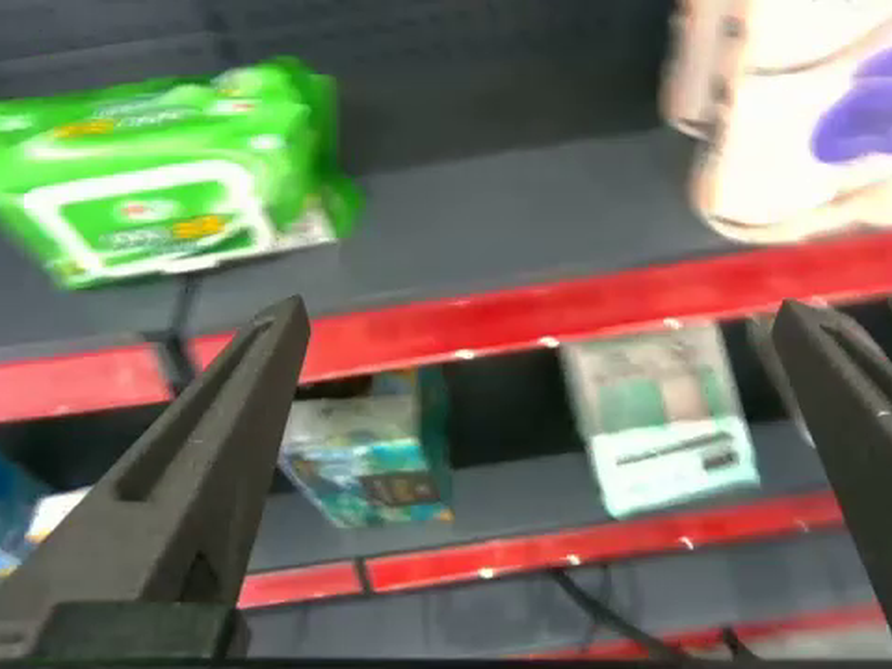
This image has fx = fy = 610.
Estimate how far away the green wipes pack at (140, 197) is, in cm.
35.0
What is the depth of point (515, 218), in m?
0.403
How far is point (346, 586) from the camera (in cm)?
67.2
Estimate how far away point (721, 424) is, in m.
0.681
